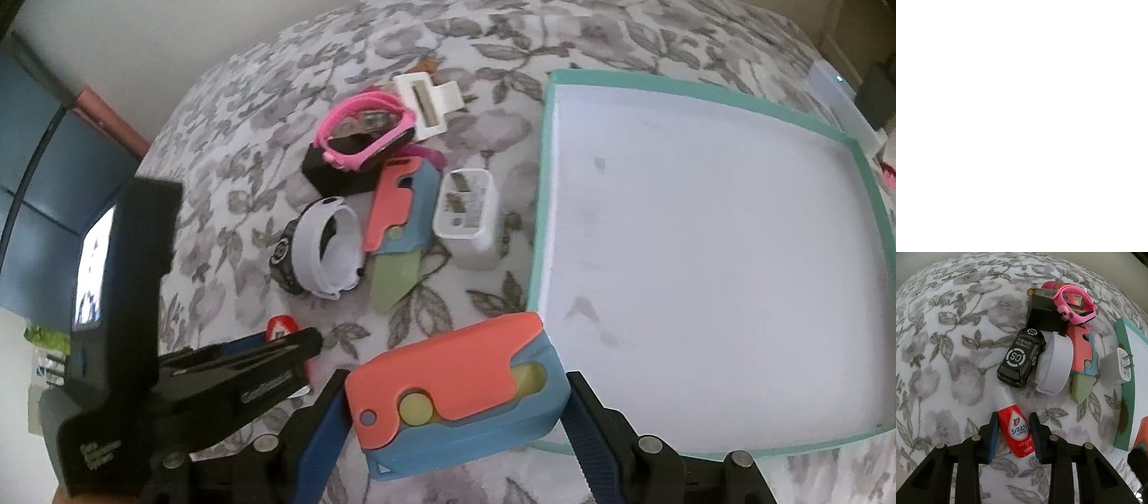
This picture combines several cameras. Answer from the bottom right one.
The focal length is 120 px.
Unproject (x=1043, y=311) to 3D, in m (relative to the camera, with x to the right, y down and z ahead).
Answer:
(0.024, -0.070, 0.111)

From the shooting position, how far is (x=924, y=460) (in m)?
0.041

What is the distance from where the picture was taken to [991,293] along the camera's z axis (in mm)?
156

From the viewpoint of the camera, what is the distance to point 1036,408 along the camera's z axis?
116 millimetres

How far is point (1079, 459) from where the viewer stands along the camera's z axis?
6.0 centimetres

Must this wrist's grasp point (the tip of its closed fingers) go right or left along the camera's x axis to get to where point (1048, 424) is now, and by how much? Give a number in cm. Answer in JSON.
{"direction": "right", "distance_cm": 3.7}

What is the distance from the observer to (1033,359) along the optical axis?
0.109 m

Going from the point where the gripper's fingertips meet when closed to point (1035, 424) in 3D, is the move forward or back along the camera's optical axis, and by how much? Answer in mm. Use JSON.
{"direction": "back", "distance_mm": 34}

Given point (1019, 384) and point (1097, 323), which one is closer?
point (1019, 384)

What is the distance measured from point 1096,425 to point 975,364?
16.0cm

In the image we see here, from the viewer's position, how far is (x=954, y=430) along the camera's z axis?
0.101 meters

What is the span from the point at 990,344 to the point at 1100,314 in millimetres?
216

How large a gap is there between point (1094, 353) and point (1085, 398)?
53 mm

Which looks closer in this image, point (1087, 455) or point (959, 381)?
point (1087, 455)

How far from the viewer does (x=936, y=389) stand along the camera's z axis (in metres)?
0.111

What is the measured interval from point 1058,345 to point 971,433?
11.7cm

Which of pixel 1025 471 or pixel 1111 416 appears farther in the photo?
pixel 1111 416

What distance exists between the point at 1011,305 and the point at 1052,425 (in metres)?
0.165

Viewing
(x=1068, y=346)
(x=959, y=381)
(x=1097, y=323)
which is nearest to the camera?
(x=1068, y=346)

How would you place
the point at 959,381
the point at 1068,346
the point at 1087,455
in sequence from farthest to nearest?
the point at 959,381 → the point at 1068,346 → the point at 1087,455

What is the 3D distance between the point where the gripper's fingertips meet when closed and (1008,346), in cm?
7.8

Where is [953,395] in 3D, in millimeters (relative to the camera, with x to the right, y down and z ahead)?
(-72, 19, 111)

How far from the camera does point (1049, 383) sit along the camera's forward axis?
9.7 cm

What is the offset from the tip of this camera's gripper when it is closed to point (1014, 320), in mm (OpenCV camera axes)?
(1, -117, 14)

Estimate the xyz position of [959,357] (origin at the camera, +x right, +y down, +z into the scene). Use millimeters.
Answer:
(-71, -24, 122)

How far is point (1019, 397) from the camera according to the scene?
0.385 feet

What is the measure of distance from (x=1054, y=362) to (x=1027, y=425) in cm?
6.1
